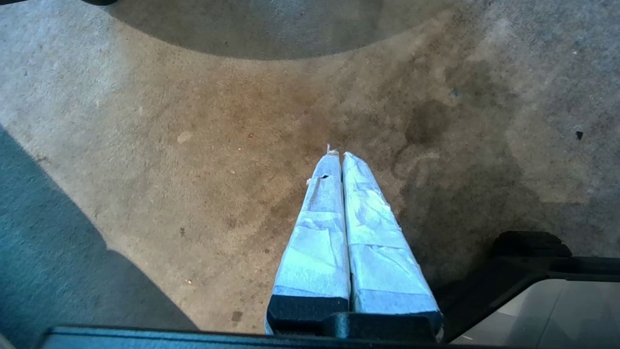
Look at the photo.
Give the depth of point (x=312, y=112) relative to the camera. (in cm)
56
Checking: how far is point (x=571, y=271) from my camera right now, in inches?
13
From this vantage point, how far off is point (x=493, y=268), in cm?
38
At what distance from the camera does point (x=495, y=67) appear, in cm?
55
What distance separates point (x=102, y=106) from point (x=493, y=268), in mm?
682
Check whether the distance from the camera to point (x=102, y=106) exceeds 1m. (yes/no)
No.
